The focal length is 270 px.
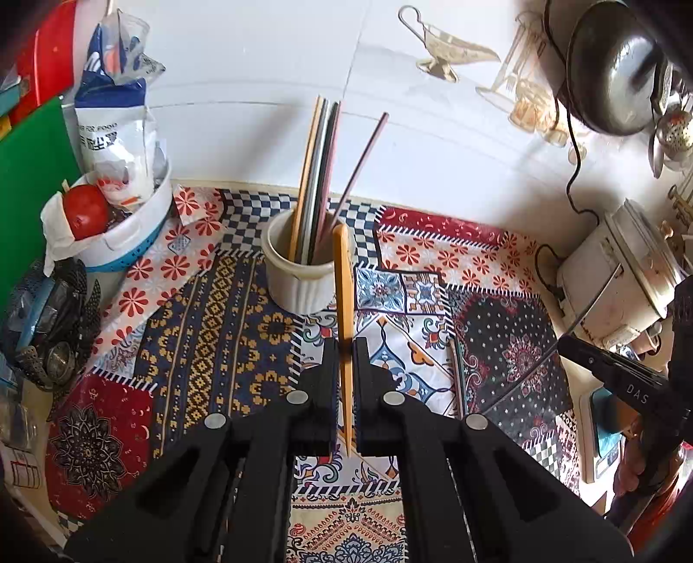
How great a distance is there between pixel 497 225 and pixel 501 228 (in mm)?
12

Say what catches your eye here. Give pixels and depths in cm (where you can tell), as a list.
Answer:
- red apple [87, 212]
- white ceramic cup [299, 269]: 23.2 cm
- yellow chopstick [342, 277]: 11.1 cm
- green board [30, 182]

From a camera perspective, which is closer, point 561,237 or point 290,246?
point 290,246

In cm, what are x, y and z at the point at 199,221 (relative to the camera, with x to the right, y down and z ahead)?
(-20.2, -7.9, 31.9)

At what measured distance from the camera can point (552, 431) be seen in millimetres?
268

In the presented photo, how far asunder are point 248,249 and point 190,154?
6.75 inches

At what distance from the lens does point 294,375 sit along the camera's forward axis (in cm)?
26.4

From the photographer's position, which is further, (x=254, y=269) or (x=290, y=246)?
(x=254, y=269)

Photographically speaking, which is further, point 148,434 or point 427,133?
point 427,133

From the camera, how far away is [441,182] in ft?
1.20

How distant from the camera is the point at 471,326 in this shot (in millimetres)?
351

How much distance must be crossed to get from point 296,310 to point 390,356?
122mm

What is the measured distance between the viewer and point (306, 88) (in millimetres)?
252

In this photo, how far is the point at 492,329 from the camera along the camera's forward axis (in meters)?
0.36

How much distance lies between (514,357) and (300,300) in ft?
1.07

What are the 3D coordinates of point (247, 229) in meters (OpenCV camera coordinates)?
(-0.143, -0.071, 0.362)

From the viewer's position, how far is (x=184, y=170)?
1.067 ft

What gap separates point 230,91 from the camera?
0.792ft
